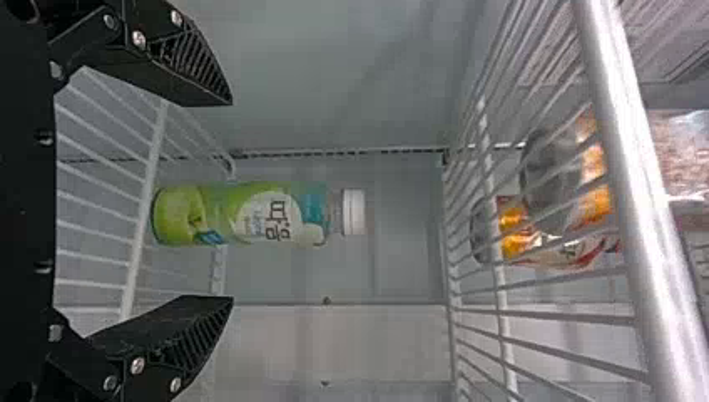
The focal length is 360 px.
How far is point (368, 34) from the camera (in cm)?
27.0
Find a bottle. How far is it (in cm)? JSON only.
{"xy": [246, 213], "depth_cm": 29.6}
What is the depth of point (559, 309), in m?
0.42
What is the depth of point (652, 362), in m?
0.10
